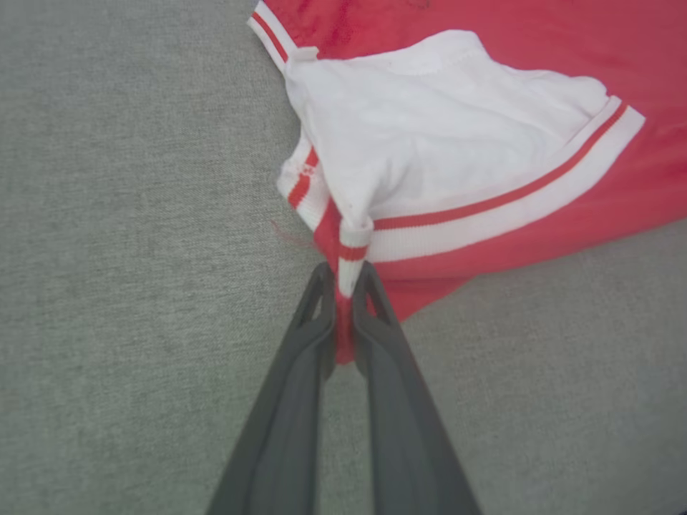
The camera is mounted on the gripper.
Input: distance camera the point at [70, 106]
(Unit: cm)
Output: 16.9 centimeters from the camera.
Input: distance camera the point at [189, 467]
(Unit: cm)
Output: 12.8 centimeters from the camera.
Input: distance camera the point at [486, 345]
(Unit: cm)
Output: 14.7 centimeters from the camera.
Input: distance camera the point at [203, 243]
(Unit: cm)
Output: 14.9 centimeters from the camera.
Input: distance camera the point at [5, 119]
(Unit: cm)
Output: 16.5 centimeters from the camera.
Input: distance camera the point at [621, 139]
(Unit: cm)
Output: 17.5 centimeters from the camera.
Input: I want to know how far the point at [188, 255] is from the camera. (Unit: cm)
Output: Its depth is about 14.7 centimeters.
